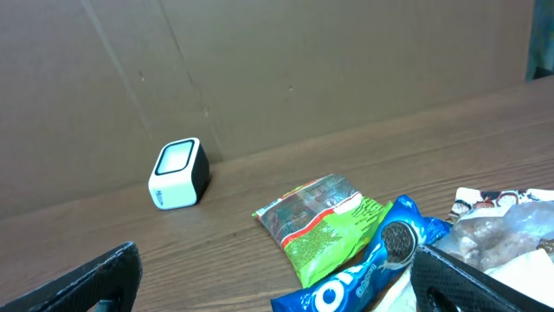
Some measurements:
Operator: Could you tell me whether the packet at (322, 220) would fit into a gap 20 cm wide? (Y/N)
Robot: Y
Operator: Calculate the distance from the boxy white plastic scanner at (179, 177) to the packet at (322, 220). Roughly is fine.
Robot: roughly 28 cm
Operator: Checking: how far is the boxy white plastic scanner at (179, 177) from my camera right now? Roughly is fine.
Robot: Looks like 50 cm.
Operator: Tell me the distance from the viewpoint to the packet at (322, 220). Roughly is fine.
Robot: Roughly 34 cm.
